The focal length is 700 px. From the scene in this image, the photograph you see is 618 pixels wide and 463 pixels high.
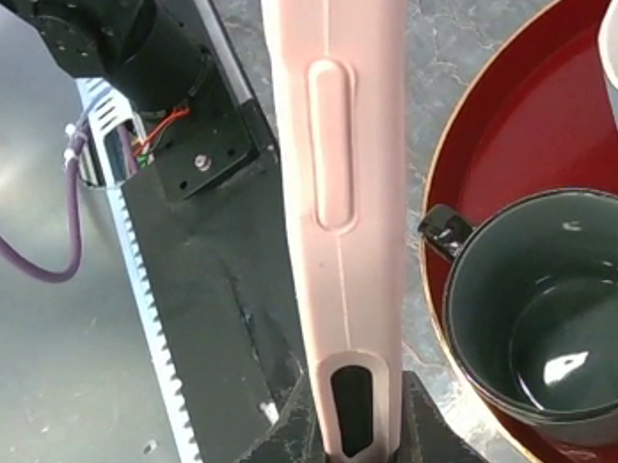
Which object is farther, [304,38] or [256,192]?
[256,192]

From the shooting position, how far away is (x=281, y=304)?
41.2cm

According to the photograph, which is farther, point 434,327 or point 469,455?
point 434,327

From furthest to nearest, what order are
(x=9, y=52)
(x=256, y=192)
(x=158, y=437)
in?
(x=9, y=52) → (x=256, y=192) → (x=158, y=437)

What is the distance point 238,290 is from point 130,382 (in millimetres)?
91

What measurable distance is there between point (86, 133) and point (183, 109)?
10.9 centimetres

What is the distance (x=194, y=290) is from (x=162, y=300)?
0.025 m

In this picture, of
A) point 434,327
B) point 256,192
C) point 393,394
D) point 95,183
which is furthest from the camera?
point 95,183

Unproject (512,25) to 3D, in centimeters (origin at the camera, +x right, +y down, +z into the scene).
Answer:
(12.3, -12.4, 41.8)

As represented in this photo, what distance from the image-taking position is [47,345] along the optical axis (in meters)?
0.489

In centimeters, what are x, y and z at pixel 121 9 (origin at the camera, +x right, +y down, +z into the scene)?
(-10.6, -12.6, 42.1)

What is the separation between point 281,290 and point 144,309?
0.101 metres

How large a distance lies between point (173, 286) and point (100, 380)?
0.077 metres

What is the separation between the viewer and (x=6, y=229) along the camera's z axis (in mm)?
564

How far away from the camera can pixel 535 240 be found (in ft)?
0.928

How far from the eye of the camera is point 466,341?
269 millimetres

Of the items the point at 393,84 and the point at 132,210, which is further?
the point at 132,210

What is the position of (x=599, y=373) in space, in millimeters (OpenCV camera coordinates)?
(130, 63, 296)

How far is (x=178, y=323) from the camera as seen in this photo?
1.446ft

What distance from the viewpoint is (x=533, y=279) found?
12.18 inches

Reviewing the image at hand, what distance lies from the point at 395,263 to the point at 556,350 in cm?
26.2

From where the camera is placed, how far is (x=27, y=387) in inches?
18.96

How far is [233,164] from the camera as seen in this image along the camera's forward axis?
46.4 cm
